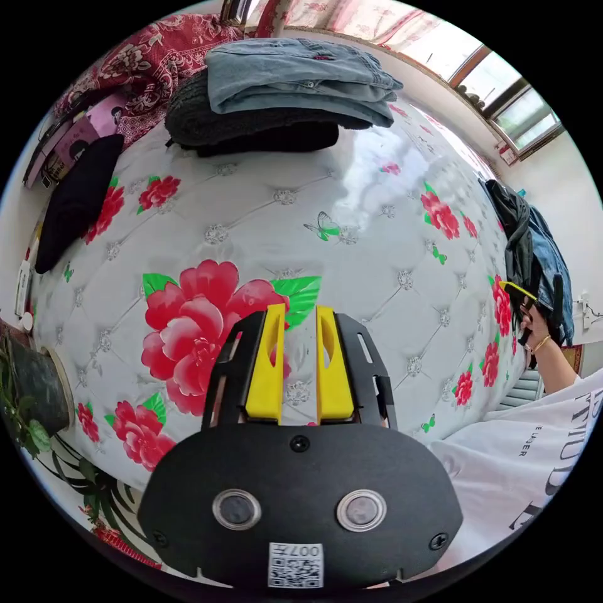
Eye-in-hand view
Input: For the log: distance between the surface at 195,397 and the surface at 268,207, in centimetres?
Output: A string stretched from the surface at 195,397 to the surface at 268,207 would measure 28.5 centimetres.
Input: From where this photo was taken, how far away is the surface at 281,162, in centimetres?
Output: The surface at 281,162 is at a depth of 26.0 centimetres.
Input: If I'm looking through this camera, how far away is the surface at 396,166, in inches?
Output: The z-distance from the camera to the surface at 396,166 is 12.9 inches.
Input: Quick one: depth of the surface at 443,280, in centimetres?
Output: The distance between the lens and the surface at 443,280 is 29.0 centimetres.
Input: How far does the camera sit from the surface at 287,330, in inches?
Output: The z-distance from the camera to the surface at 287,330 is 8.5 inches.
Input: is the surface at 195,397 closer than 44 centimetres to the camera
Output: Yes.
